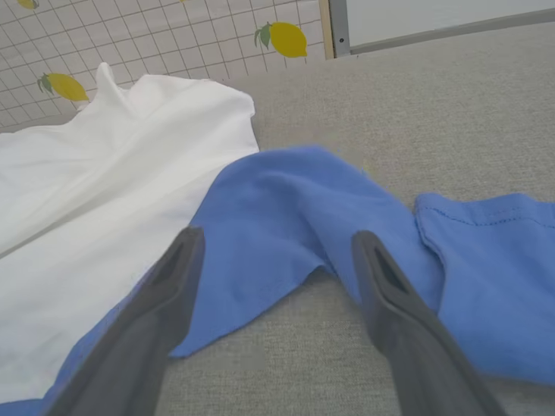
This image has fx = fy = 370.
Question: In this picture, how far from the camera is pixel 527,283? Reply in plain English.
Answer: Pixel 527,283 sits about 18.5 cm away.

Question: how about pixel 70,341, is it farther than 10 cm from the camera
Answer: Yes

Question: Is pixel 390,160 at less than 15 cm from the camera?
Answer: No

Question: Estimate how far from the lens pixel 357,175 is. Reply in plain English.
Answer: About 23.1 cm from the camera.

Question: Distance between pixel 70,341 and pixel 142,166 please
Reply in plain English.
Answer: 14.0 cm or so.

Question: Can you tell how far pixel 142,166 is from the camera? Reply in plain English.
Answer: Depth: 30.0 cm.

